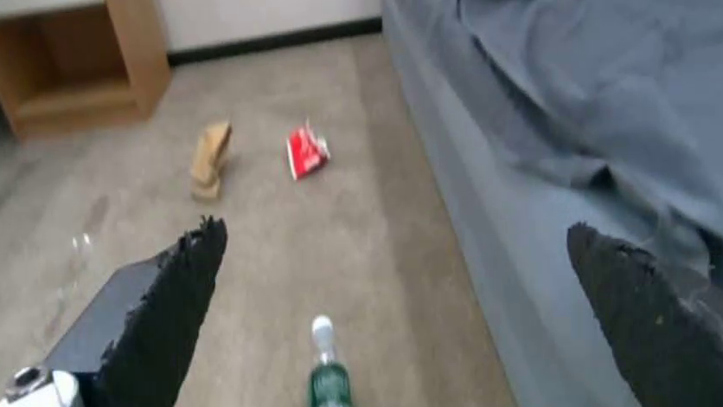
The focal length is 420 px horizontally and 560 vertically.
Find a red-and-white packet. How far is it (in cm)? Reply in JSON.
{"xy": [307, 151], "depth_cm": 105.9}
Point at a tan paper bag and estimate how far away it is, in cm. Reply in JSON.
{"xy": [211, 158], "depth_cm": 99.4}
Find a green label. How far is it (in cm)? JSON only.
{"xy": [330, 396], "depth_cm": 53.5}
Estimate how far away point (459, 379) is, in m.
0.615
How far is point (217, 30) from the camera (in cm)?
163.8
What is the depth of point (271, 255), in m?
0.844
